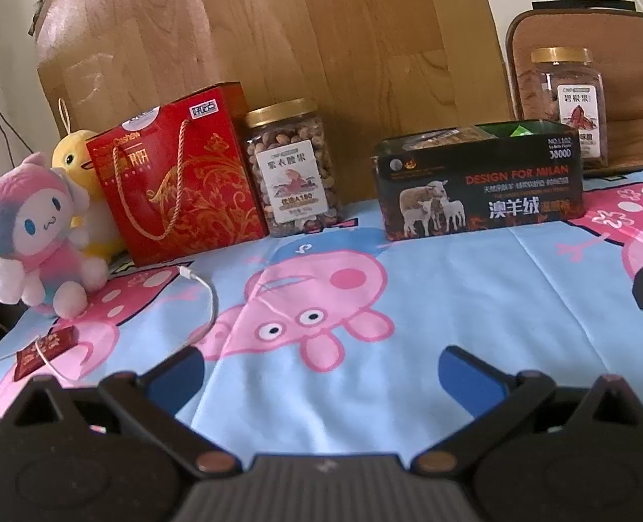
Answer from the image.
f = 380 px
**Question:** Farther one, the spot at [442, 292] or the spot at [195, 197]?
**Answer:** the spot at [195, 197]

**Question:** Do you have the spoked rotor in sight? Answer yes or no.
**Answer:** no

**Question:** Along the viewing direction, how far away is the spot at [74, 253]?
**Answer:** 0.406 m

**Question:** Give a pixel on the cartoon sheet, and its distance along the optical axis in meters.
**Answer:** [443, 280], 0.266 m

